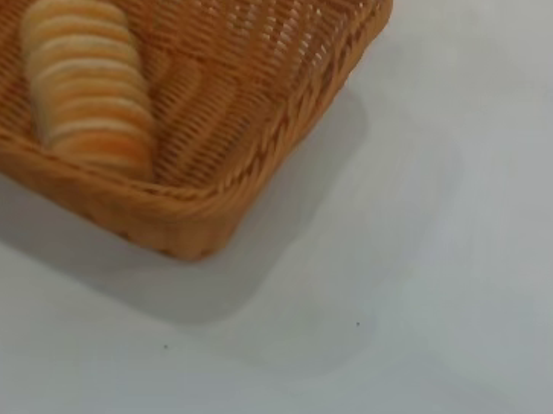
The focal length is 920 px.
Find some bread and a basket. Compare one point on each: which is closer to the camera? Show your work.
Bread: pixel (89, 89), depth ~ 48.7 cm
Basket: pixel (253, 40), depth ~ 54.9 cm
Comparison: 48.7 < 54.9
Closer to the camera: bread
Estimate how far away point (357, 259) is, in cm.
51.5
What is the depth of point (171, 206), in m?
0.410
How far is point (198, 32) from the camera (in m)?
0.562
